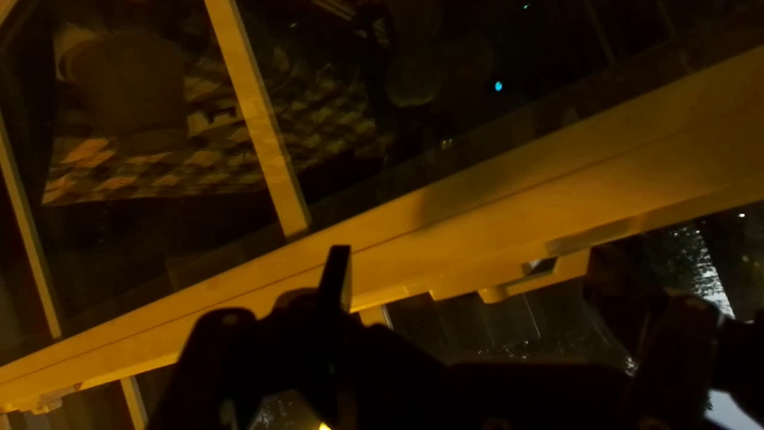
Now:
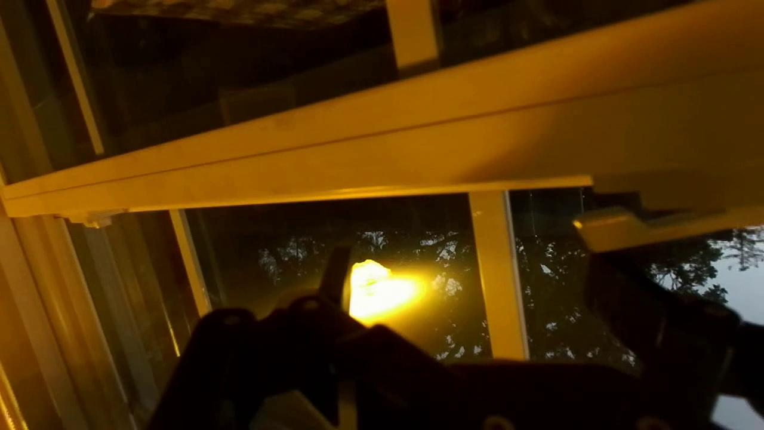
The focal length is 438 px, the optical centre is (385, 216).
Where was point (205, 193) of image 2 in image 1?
[154, 351]
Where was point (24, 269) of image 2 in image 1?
out of view
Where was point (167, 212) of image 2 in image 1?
[118, 383]
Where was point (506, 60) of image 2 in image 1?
[339, 226]
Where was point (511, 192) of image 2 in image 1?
[387, 306]
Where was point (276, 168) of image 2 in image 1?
hidden
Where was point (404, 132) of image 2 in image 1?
[292, 278]
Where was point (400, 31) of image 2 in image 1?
[283, 214]
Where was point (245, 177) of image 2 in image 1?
[186, 331]
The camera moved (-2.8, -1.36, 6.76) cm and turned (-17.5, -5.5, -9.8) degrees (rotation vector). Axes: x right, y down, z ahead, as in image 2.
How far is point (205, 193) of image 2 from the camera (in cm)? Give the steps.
Match in image 1: (154, 351)
Lens distortion: small
Corrected for the turn = (154, 351) rotated by (17.5, 5.5, 9.8) degrees = (205, 177)
Disparity in y = 177 − 193 = -16 px
Pixels from centre = 177 − 216 = -39 px
Depth = (focal length × move down − pixels from centre × move ahead) ÷ disparity = (438 × (-1.36) − (-39) × 6.76) ÷ (-16) = (-595.68 − (-263.64)) ÷ (-16) = -332.04 ÷ (-16) = 20.8 cm
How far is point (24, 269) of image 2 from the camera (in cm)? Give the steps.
Match in image 1: out of view, so can't triangulate
Depth by eye ≈ 48.5 cm
